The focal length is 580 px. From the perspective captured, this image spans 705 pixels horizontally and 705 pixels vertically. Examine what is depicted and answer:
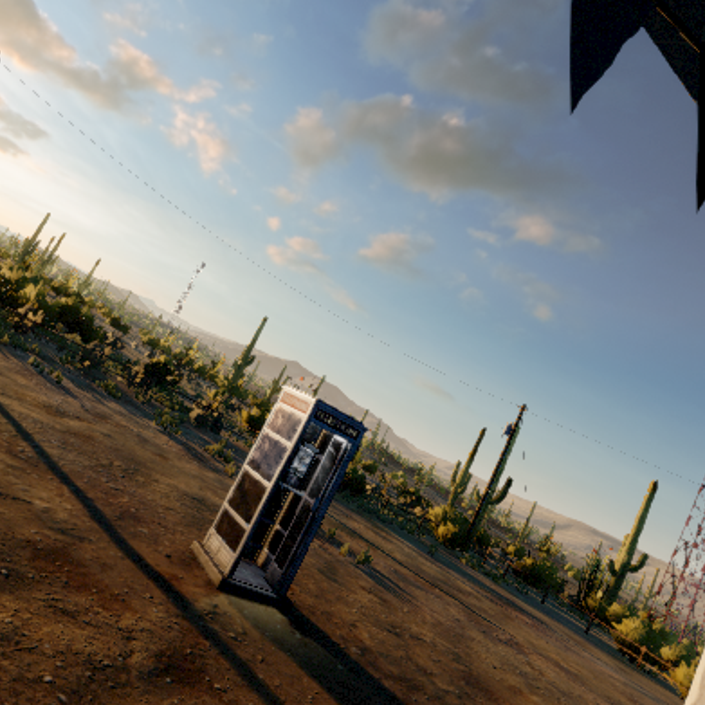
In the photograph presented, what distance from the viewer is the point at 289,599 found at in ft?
26.6

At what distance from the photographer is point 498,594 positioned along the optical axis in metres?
24.1

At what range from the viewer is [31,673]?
402 centimetres

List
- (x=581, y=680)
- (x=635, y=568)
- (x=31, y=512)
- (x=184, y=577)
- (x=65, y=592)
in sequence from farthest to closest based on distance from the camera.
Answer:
(x=635, y=568) → (x=581, y=680) → (x=184, y=577) → (x=31, y=512) → (x=65, y=592)

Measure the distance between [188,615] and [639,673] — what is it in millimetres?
24967

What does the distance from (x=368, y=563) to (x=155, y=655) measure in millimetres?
10077

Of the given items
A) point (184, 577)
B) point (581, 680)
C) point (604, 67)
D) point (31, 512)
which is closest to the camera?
point (604, 67)

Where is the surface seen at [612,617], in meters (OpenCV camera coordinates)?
(14.60, 14.99, 35.34)

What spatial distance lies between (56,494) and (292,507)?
331 cm

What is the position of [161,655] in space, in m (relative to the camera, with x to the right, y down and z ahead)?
(-1.71, 2.66, 5.19)

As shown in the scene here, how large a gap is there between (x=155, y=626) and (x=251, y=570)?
9.29ft

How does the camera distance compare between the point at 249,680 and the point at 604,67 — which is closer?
the point at 604,67

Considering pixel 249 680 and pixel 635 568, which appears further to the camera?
pixel 635 568

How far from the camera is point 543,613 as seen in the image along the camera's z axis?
2636 cm

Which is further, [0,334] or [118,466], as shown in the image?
[0,334]

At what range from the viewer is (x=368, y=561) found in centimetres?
1468

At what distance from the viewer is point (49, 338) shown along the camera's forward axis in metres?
22.3

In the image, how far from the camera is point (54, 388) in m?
14.3

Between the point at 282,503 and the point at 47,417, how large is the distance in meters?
5.47

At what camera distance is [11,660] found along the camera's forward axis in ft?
13.2

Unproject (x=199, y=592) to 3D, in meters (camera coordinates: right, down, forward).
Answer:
(-1.86, 2.85, 7.01)

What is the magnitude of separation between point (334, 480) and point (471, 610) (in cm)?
1011

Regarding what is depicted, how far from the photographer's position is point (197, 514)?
34.1 ft
